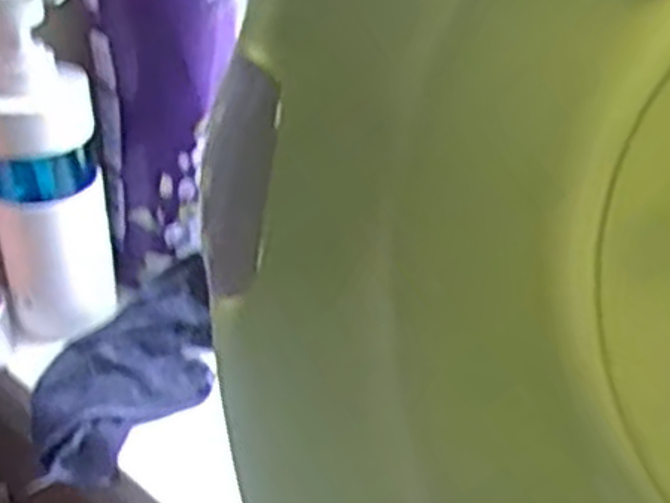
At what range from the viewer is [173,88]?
0.668 m

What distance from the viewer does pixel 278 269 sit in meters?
0.515

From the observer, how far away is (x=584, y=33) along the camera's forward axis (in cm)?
48.3

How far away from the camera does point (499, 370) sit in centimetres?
61.6

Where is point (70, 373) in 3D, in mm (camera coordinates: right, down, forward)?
(-169, 78, 645)

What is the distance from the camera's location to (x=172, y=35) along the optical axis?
649mm

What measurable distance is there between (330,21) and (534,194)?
0.561ft

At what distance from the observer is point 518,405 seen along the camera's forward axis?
63.5 centimetres

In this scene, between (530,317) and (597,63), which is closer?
(597,63)

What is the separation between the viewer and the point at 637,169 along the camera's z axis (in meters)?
0.526

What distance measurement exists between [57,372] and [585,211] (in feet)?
1.118

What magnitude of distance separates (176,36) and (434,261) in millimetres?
231

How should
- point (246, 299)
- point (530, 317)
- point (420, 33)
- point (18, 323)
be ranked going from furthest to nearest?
1. point (18, 323)
2. point (530, 317)
3. point (246, 299)
4. point (420, 33)

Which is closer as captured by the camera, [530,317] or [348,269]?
[348,269]

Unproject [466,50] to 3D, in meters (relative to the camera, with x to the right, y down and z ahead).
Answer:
(0.058, -0.090, 0.469)

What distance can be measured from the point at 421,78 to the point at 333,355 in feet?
0.573

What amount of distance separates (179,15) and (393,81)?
0.746 ft

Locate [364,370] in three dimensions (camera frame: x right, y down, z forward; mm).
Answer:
(17, 68, 588)

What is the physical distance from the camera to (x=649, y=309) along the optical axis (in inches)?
20.75

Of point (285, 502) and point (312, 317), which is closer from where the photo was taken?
point (312, 317)

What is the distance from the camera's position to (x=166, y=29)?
645 mm

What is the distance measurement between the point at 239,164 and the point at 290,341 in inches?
4.20

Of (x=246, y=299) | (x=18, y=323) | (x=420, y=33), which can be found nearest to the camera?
(x=420, y=33)
